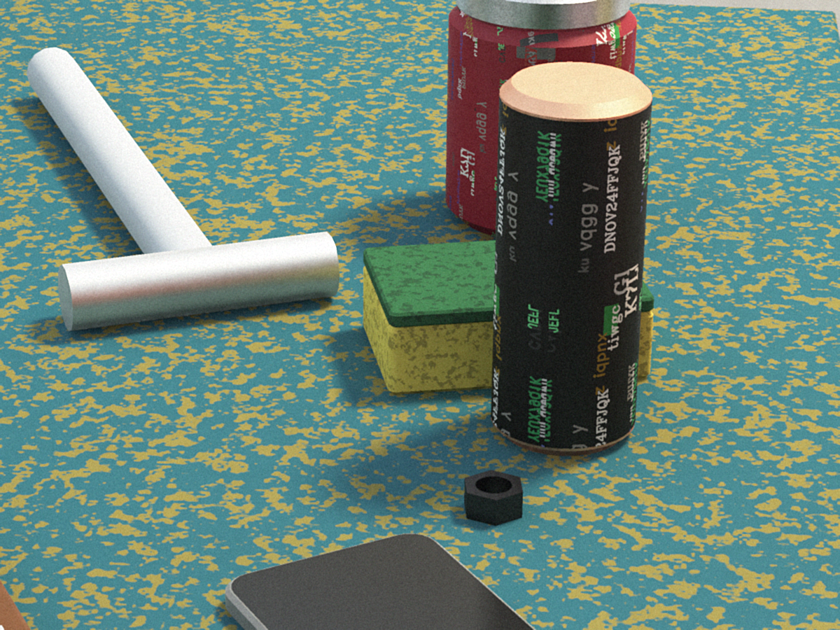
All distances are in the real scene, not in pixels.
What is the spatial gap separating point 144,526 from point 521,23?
0.31 metres

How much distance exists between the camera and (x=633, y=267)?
0.89 m

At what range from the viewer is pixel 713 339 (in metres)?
1.00

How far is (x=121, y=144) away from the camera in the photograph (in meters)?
1.13

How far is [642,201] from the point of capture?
88.3 cm

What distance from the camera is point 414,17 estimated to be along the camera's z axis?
4.567 feet

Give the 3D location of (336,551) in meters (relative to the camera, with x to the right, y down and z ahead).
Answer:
(-0.027, 0.077, 0.829)

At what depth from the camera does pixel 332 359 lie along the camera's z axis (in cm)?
98.4

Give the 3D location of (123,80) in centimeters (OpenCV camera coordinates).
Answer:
(-15.1, -11.9, 128.7)

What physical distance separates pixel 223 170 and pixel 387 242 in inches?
4.53

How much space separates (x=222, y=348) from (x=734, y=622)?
27.0cm

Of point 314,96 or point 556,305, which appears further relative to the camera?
point 314,96

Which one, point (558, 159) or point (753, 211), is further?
point (753, 211)

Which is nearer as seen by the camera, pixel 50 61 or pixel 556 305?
pixel 556 305

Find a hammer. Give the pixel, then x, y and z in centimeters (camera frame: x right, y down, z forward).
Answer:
(162,229), at (-10.6, -3.5, 104.2)

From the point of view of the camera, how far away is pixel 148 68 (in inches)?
51.37

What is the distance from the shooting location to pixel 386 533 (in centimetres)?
85.8

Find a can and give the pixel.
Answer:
[569,256]

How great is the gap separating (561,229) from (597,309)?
3.3 cm
